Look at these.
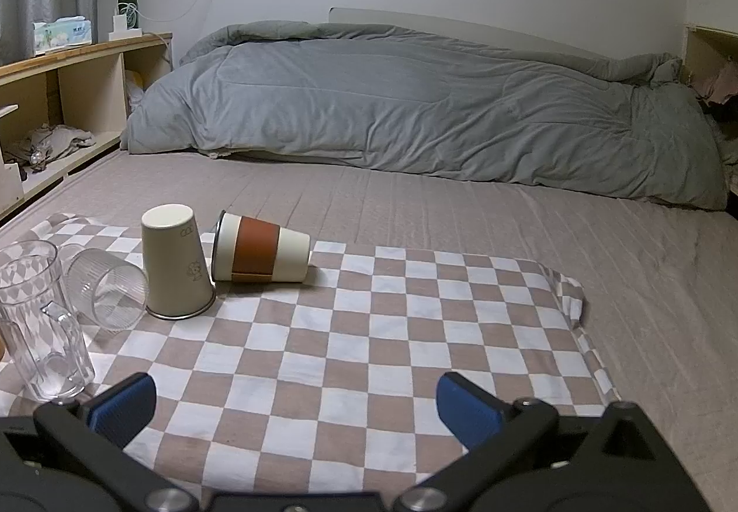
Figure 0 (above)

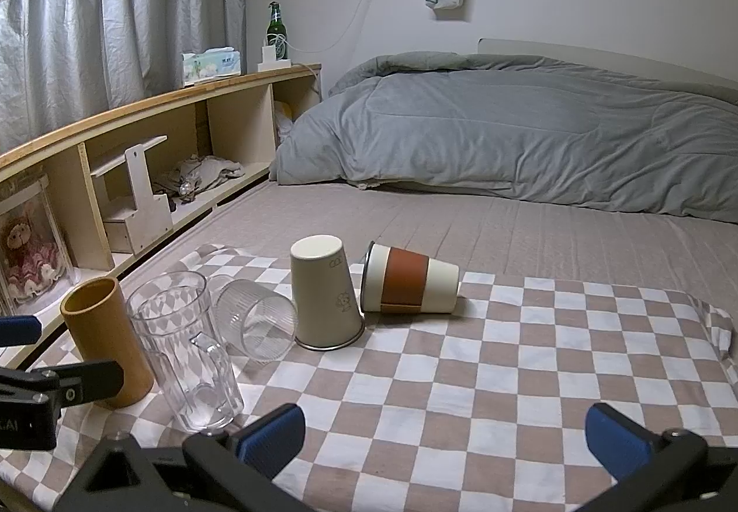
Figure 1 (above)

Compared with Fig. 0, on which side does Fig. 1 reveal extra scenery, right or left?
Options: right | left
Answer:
left
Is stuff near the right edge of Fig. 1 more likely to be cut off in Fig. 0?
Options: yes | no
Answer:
no
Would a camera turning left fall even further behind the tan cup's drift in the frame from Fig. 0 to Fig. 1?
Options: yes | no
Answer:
yes
